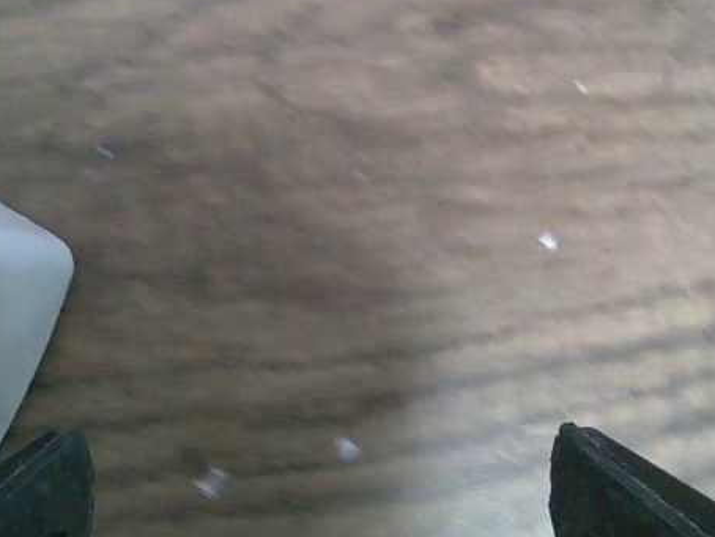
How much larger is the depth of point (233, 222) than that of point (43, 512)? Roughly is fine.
40 mm
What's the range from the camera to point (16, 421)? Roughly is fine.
107 mm
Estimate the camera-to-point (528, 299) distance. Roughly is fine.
131 mm
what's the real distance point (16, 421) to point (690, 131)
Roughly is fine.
153 mm
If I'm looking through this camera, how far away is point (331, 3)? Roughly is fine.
125 mm
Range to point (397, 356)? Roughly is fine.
124 mm
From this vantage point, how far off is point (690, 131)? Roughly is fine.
143 mm
